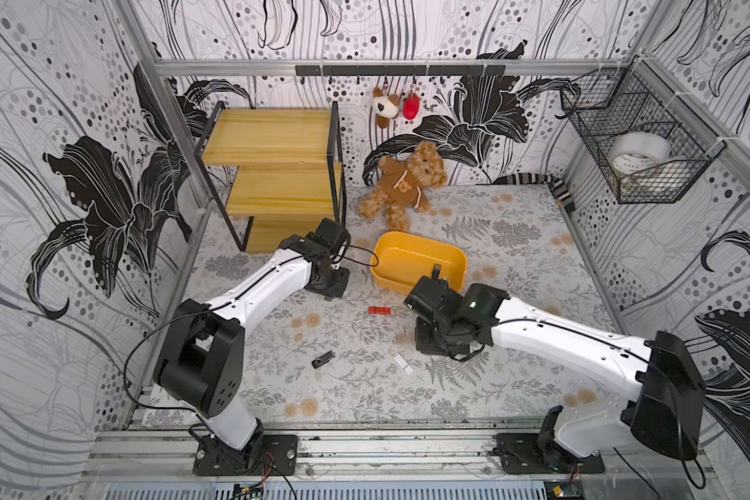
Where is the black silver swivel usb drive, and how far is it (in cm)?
(328, 356), 88.2 cm
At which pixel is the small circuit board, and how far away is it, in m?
(239, 493), 0.728 m
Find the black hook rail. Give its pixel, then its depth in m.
(300, 70), 0.919 m
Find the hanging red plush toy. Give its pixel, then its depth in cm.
(411, 105), 96.0 cm
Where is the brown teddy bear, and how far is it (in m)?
(405, 186), 1.122 m
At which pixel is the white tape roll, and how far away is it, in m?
(636, 151), 0.729 m
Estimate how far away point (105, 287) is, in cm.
80.4
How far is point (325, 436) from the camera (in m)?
0.79
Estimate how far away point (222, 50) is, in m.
0.92
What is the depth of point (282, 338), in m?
0.92
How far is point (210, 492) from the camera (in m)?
0.72
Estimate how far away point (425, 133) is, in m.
1.12
